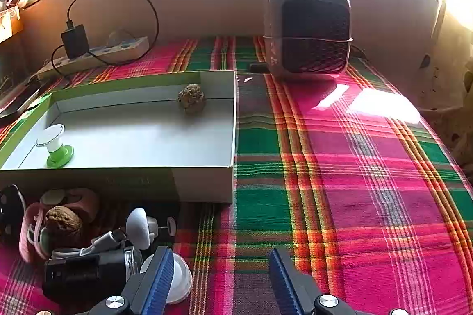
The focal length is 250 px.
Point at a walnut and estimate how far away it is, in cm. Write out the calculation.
Location: (192, 98)
Opposite edges: (187, 85), (196, 113)
Size in pixels = sqrt((196 - 187)^2 + (113 - 85)^2) = 29 px
True size ≈ 2.9 cm
Depth = focal length * true size / size in pixels = 250 * 2.9 / 29 = 25.0 cm
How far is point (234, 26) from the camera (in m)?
0.456
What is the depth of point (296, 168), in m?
0.193
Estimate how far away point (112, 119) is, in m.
0.258
